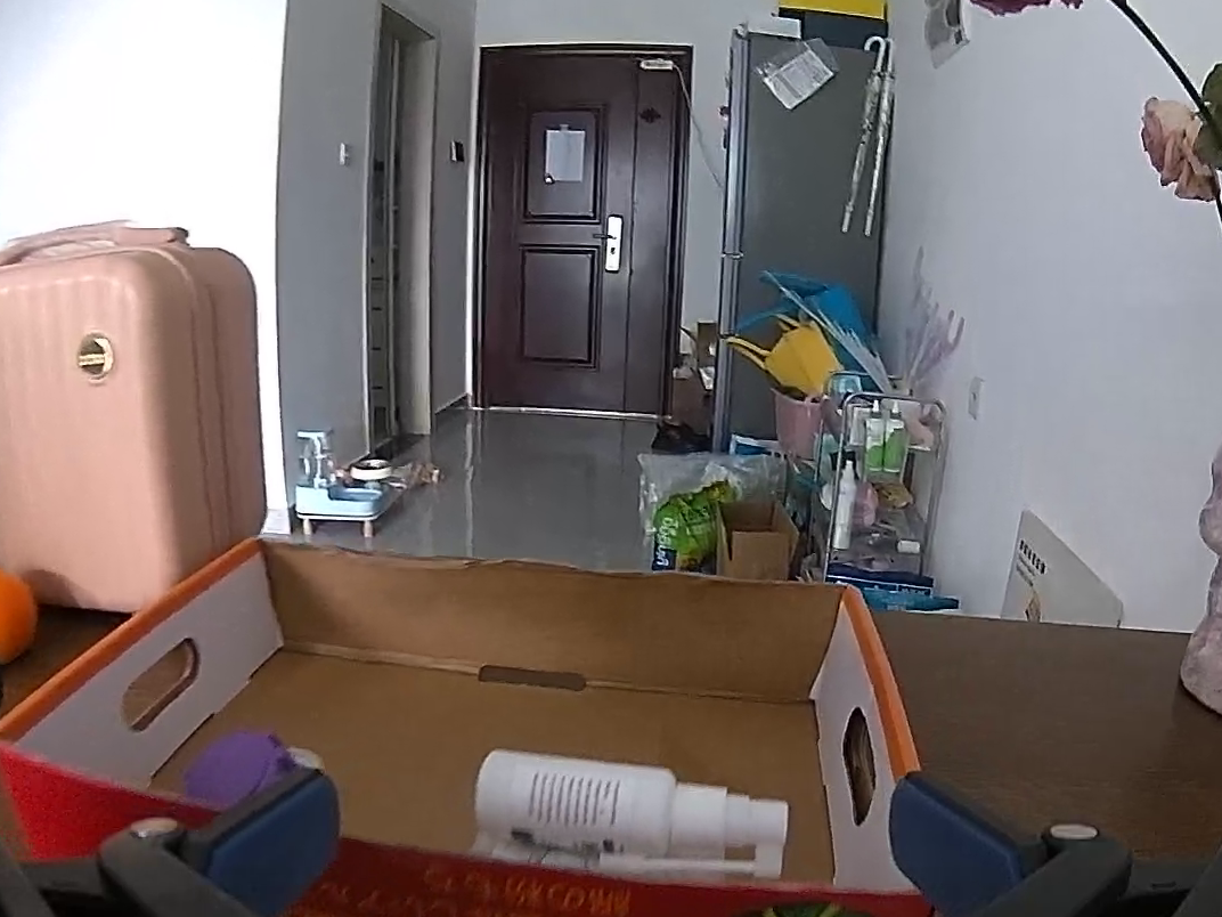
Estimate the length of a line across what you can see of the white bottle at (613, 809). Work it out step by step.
True size ≈ 9.7 cm
Endpoints: (477, 792), (785, 831)
Size in pixels = √((785 - 477)² + (831 - 792)²) = 310 px
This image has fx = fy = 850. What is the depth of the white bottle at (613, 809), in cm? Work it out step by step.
Depth = focal length × true size / size in pixels = 850 × 9.7 / 310 = 26.6 cm
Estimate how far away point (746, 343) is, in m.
2.736
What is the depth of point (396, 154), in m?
3.520
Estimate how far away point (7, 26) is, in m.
2.143
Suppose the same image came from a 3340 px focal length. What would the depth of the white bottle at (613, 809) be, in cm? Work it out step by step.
Depth = focal length × true size / size in pixels = 3340 × 9.7 / 310 = 104.5 cm
